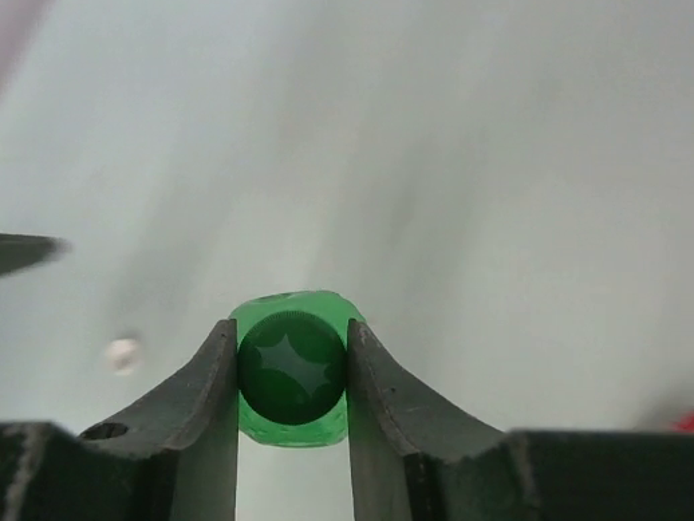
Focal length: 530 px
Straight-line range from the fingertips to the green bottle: 16mm.
